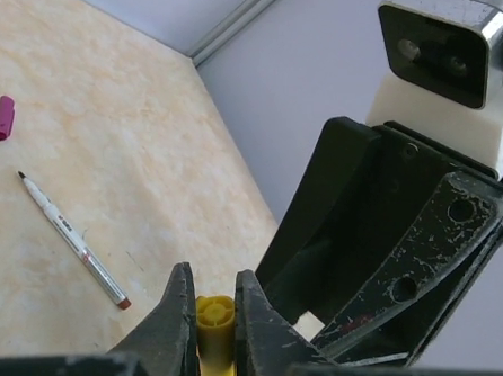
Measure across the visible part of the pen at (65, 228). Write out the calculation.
Real size ~ 13.5 cm
Edges: (20, 171), (127, 307)
Size in pixels = sqrt((127 - 20)**2 + (307 - 171)**2) = 173 px
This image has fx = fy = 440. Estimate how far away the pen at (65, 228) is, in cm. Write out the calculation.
Depth = focal length * real size / size in pixels = 440 * 13.5 / 173 = 34.3 cm
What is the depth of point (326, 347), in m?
0.158
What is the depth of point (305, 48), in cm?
75.5
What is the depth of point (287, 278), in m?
0.183
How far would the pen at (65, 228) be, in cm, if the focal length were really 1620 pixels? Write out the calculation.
Depth = focal length * real size / size in pixels = 1620 * 13.5 / 173 = 126.4 cm
